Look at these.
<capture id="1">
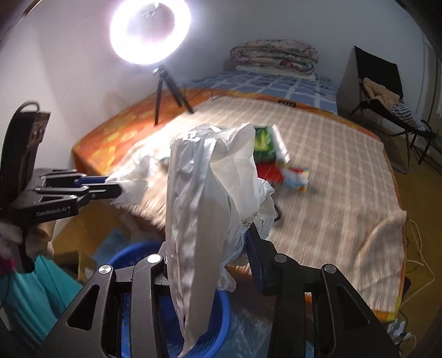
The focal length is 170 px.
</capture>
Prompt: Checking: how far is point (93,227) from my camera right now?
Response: It's roughly 0.618 m from the lens.

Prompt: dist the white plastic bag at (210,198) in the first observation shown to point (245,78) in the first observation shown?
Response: About 1.207 m apart.

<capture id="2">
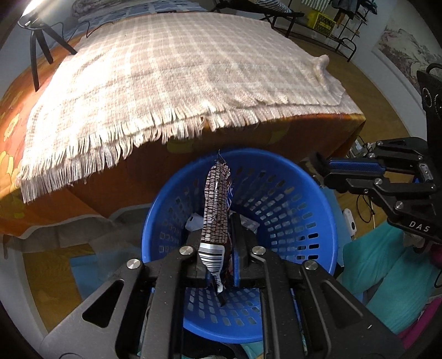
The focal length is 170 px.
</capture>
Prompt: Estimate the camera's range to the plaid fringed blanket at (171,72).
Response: 0.192 m or so.

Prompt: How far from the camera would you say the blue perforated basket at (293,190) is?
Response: That's 0.249 m.

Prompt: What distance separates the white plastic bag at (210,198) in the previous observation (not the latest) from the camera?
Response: Somewhere near 0.070 m.

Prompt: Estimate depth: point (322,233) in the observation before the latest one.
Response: Looks like 0.210 m.

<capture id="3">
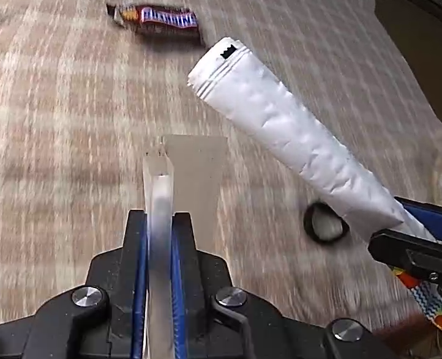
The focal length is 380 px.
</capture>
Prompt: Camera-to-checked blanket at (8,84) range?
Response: Close to 0.208 m.

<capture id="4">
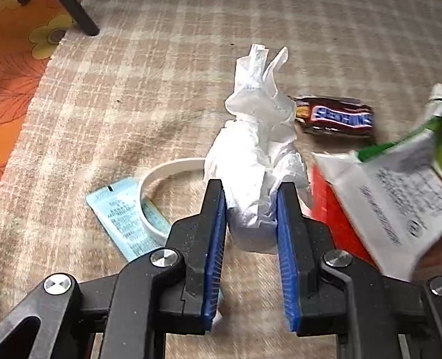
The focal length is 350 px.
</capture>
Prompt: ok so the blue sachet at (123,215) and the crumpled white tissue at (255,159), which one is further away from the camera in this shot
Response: The blue sachet, by depth.

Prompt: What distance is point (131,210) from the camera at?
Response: The depth is 0.216 m.

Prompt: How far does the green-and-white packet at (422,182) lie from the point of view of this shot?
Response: 0.186 m.

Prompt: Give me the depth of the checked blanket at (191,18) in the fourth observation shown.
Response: The checked blanket at (191,18) in the fourth observation shown sits about 0.315 m away.

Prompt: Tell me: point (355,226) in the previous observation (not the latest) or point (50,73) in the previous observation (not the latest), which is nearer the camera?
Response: point (355,226) in the previous observation (not the latest)

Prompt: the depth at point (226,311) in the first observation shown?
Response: Approximately 0.192 m.

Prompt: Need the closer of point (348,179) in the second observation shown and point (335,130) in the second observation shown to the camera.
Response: That's point (348,179) in the second observation shown.

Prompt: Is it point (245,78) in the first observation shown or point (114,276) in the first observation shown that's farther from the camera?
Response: Probably point (245,78) in the first observation shown.

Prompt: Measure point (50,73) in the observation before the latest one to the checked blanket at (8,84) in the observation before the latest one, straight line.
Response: Approximately 0.031 m.

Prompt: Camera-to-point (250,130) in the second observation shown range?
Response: Depth: 0.191 m.

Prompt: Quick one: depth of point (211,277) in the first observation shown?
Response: 0.068 m from the camera.

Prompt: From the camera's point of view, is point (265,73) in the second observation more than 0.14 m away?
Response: Yep

